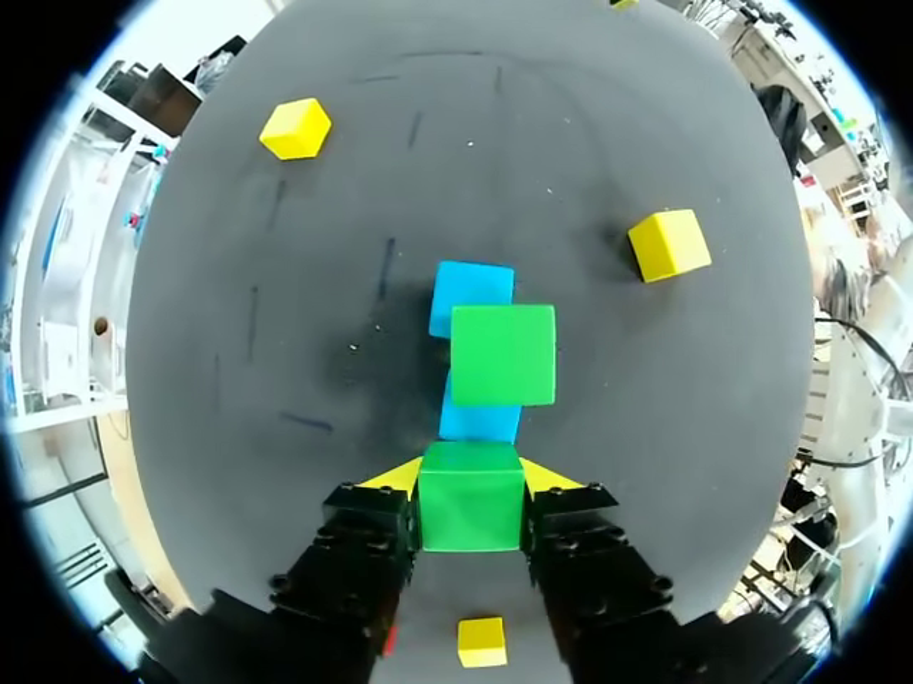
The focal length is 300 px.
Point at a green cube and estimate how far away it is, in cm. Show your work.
Pixel: (502, 345)
Endpoints: (451, 355), (555, 355)
Size in the image = 555 - 451 = 104 px
Actual size ≈ 3.0 cm
Distance from the camera = focal length * actual size / size in the image = 300 * 3.0 / 104 = 8.7 cm
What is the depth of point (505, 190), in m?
0.143
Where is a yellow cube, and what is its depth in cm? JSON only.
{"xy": [666, 241], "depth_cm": 11.2}
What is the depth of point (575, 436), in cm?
14.4
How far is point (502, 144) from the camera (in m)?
0.142
